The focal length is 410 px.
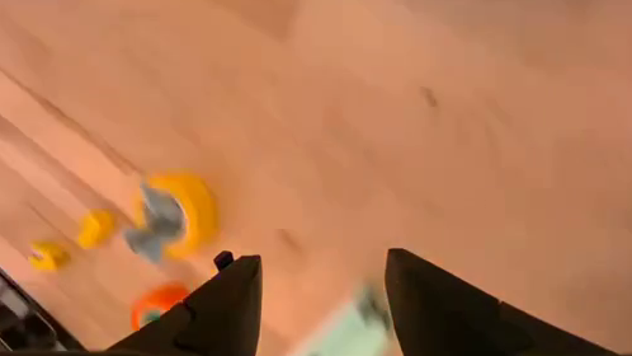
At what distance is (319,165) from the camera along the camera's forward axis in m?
0.264

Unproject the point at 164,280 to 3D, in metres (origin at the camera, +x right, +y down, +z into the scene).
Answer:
(-0.132, 0.089, 0.342)

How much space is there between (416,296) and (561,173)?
0.165m

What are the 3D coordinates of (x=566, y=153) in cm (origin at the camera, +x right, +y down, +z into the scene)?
(12.2, -1.2, 21.1)

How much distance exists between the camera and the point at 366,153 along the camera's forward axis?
251 millimetres

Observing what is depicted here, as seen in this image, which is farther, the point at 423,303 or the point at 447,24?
the point at 447,24

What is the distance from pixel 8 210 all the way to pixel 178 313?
0.469 metres

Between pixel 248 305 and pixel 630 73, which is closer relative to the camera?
pixel 248 305

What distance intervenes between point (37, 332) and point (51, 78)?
261mm

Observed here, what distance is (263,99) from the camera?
27.0cm

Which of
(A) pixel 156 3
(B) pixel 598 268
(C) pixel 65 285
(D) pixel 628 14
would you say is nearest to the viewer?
(D) pixel 628 14

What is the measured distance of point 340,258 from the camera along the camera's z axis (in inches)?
10.66

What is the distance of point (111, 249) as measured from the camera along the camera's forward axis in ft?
1.187

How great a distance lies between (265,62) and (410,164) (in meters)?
0.111

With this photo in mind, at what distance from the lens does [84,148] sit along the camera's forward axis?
0.349 meters

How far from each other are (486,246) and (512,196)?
31 millimetres

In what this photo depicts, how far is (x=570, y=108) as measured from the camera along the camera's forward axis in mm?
207

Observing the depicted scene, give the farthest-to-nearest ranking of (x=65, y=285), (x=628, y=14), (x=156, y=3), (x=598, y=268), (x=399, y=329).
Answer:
(x=65, y=285)
(x=156, y=3)
(x=598, y=268)
(x=628, y=14)
(x=399, y=329)

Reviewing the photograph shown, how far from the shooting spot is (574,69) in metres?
0.204

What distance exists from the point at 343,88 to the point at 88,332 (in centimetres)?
36.7

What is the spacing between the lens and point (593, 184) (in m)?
0.209

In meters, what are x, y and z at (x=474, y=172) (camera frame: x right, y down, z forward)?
(0.085, -0.003, 0.229)

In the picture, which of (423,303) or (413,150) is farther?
(413,150)
